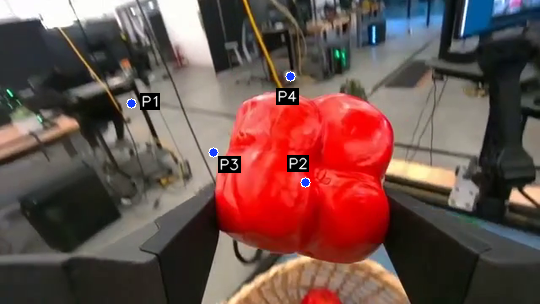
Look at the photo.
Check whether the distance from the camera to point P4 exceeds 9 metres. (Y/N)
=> N.
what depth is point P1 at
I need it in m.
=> 4.3
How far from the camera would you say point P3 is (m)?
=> 3.1
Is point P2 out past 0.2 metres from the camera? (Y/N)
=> N.
